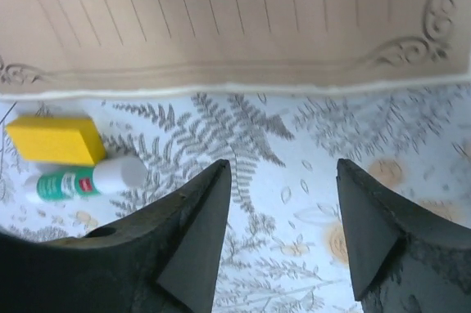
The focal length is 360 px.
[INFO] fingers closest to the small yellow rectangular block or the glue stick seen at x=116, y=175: the glue stick
